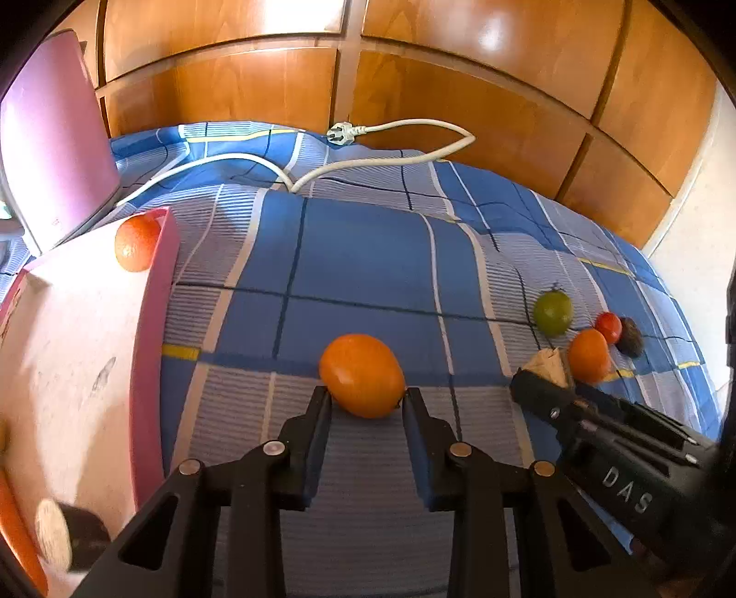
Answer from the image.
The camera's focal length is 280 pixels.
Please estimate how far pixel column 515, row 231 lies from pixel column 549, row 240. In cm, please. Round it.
6 centimetres
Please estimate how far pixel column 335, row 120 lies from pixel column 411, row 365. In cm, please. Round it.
33 centimetres
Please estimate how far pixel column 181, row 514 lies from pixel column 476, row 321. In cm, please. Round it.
18 centimetres
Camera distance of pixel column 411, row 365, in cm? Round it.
15 centimetres
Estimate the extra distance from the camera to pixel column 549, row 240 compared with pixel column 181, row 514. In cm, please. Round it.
22 centimetres
